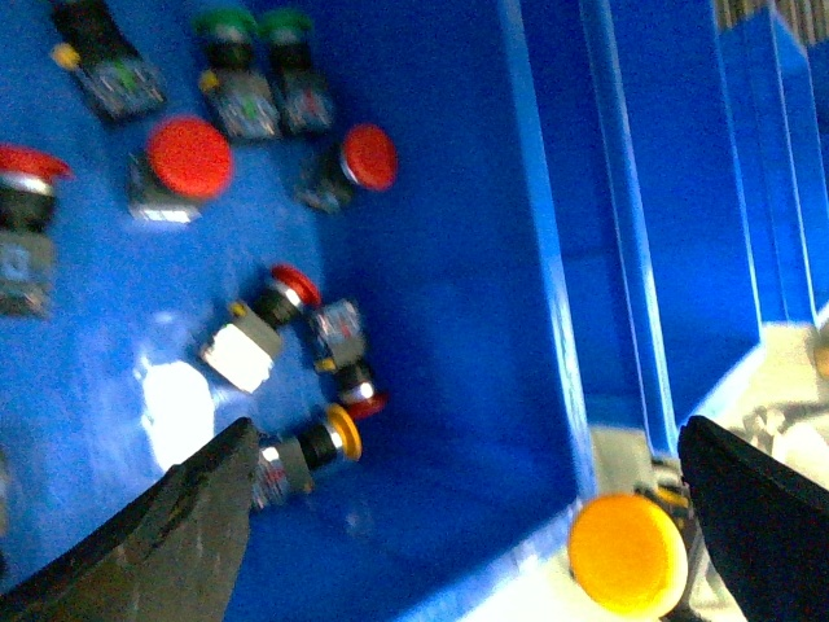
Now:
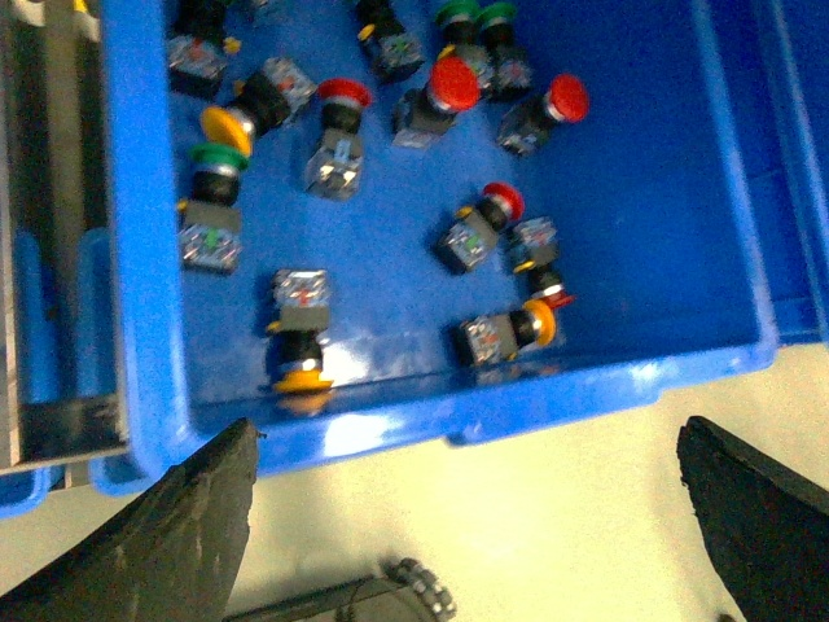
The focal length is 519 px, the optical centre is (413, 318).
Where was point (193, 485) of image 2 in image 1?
on the gripper
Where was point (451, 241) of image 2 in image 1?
[218, 352]
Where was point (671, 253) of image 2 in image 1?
[487, 369]
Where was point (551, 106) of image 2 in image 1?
[349, 168]
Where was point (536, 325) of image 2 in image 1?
[338, 443]
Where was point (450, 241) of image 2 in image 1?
[216, 352]
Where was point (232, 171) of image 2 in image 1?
out of view
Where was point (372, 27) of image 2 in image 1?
[75, 53]
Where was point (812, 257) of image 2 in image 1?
[637, 355]
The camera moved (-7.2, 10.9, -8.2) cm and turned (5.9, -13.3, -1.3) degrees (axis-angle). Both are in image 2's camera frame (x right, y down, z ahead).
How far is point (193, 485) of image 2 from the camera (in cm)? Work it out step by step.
Match in image 1: it moves with the camera, so can't triangulate
Estimated depth ≈ 7.6 cm
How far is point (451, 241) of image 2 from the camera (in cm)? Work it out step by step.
Match in image 1: (218, 352)
Lens distortion: small
Without the rotation = (218, 352) rotated by (-5.9, 13.3, 1.3) degrees = (344, 400)
Disparity in y = 400 - 241 = 159 px
Pixels from centre = 400 - 318 = 82 px
Depth = (focal length * move down - pixels from centre * move ahead) / disparity = (519 * 10.9 - 82 * (-8.2)) / 159 = (5657.1 - (-672.4)) / 159 = 6329.5 / 159 = 39.8 cm
